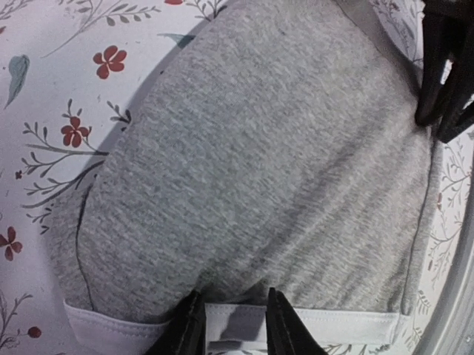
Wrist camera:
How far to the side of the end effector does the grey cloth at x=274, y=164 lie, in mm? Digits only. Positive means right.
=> +16
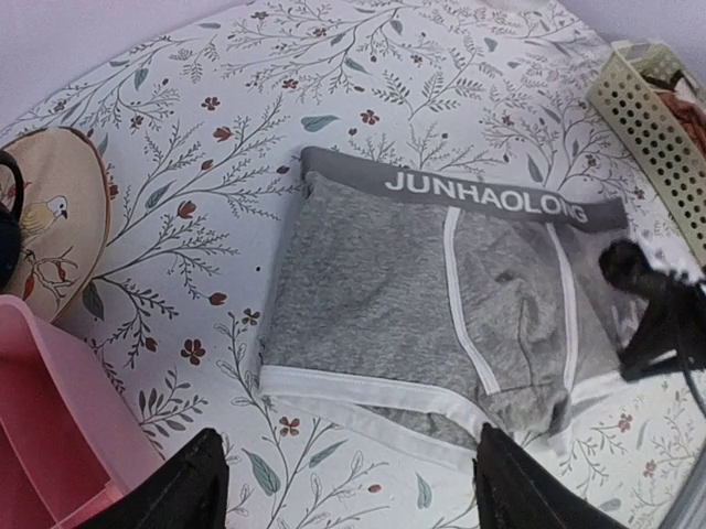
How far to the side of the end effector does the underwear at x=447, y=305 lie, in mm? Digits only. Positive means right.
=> +67
